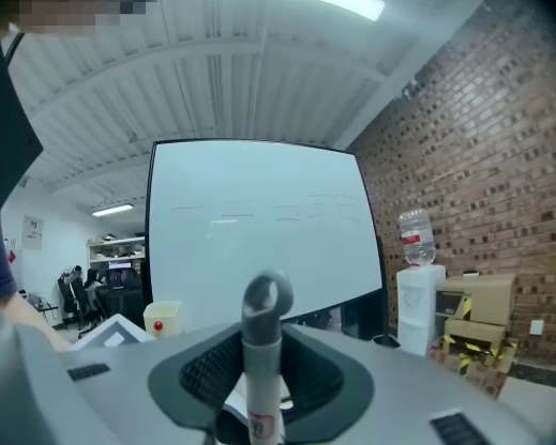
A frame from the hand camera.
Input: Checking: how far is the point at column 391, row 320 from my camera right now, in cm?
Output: 144.6 cm
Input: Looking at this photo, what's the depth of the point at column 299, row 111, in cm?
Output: 192.5 cm
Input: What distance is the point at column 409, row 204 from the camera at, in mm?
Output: 1325 mm
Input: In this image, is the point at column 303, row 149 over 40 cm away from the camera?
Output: yes
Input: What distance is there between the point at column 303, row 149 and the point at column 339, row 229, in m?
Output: 0.484 m
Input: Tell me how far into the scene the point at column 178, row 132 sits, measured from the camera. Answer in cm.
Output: 182.5 cm
